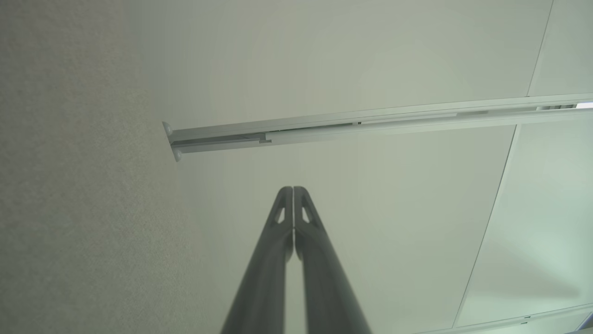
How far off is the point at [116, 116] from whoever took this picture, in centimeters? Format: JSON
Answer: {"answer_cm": 21.0}
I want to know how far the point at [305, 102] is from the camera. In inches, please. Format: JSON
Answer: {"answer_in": 22.9}
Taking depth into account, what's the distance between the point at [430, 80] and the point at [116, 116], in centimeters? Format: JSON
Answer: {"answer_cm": 63.8}
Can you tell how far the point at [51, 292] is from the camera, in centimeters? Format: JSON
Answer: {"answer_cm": 13.1}
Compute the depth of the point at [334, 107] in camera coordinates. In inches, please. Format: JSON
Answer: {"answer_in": 23.3}
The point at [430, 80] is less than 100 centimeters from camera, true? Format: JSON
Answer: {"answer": true}
